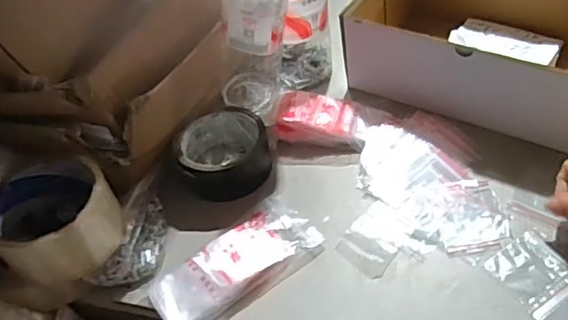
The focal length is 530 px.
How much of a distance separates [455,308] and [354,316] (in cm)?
8.4

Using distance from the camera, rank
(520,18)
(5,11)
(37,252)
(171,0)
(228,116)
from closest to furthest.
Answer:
(5,11), (37,252), (171,0), (228,116), (520,18)

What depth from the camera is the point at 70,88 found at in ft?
1.44

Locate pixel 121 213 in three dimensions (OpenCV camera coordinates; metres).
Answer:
(-0.138, 0.046, 0.497)

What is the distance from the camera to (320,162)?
1.877ft

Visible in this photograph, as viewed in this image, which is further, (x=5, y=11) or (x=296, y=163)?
(x=296, y=163)

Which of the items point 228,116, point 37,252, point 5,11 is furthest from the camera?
point 228,116

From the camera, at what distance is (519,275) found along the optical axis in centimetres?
44.1

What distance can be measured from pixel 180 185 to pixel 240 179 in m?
0.07

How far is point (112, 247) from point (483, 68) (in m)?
0.38

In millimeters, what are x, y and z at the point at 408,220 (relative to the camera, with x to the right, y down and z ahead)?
(119, 57, 500)

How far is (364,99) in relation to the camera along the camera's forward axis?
0.63 m

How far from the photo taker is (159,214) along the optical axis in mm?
543

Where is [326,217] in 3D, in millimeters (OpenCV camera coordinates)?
(41, 55, 514)

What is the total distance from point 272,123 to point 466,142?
0.21 m

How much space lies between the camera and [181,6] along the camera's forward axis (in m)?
0.51

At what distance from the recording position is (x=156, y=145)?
54.7 cm

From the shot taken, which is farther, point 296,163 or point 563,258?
point 296,163

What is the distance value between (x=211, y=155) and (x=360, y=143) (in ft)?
0.52

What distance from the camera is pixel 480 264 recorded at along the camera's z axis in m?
0.45

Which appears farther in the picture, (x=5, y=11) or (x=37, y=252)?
(x=37, y=252)

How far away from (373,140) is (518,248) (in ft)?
0.60

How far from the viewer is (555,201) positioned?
442 mm
